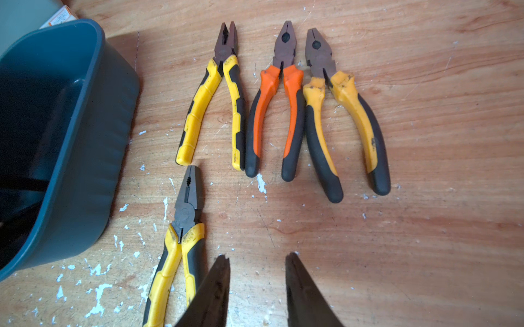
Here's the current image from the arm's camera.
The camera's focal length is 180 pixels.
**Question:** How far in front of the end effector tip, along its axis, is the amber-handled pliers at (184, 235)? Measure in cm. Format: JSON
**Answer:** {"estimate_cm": 5.4}

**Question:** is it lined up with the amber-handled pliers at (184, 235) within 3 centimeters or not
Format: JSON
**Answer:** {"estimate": false}

